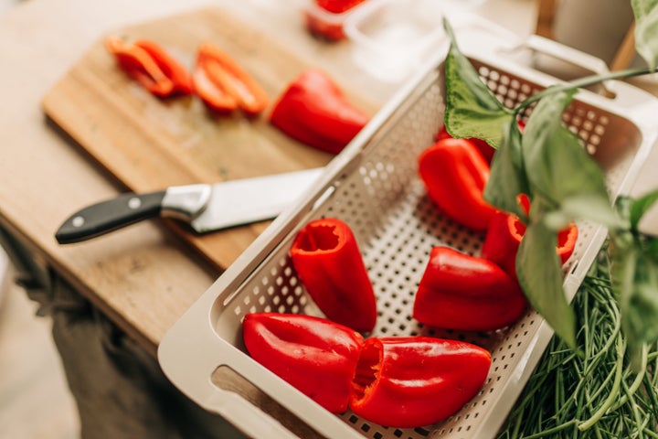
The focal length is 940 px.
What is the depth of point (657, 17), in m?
0.54
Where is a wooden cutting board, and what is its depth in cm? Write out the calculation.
Pixel: (182, 121)
Edge pixels: (50, 91), (330, 156)
Size in pixels = √((330 − 50)² + (156 − 91)²) = 287 px
Physical size ≈ 26.8 cm
Distance = focal length × physical size / size in pixels = 940 × 26.8 / 287 = 87.8 cm
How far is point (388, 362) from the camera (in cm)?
63.9
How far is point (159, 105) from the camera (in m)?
0.89
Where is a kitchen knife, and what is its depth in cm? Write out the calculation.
Pixel: (194, 206)
Edge pixels: (55, 233), (316, 178)
Size in pixels = √((316 − 55)² + (233 − 178)²) = 267 px
Physical size ≈ 22.3 cm
Distance = focal length × physical size / size in pixels = 940 × 22.3 / 267 = 78.5 cm
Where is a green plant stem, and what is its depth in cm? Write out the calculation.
Pixel: (582, 84)
Edge pixels: (514, 110), (652, 69)
Size in pixels = √((652 − 514)² + (110 − 69)²) = 144 px
Physical size ≈ 8.1 cm
Distance = focal length × physical size / size in pixels = 940 × 8.1 / 144 = 52.9 cm
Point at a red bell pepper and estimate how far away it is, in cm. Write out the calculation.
Pixel: (417, 379)
Edge pixels: (353, 391), (490, 366)
Size in pixels = √((490 − 353)² + (391 − 366)²) = 139 px
Physical size ≈ 9.6 cm
Distance = focal length × physical size / size in pixels = 940 × 9.6 / 139 = 64.9 cm
